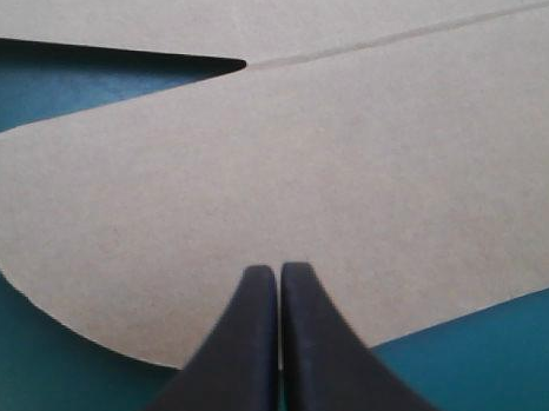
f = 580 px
Please compare the point at x=258, y=201 and the point at x=361, y=386 and say which is nearer to the camera.
=> point at x=361, y=386
How far does the point at x=395, y=34 lie from the point of view of this shot, in cm? No need to be exact. Number only.
=> 21
what is distance of the point at x=235, y=355 to the camera
Measure in cm. No need to be exact. Number only.
=> 8
How far does the point at x=500, y=73 sit from the point at x=258, y=201, in cm? No need to be exact. Number only.
=> 10
how far the point at x=395, y=34 from the point at x=235, y=355
Measure in cm. No need to be exact. Number only.
=> 16
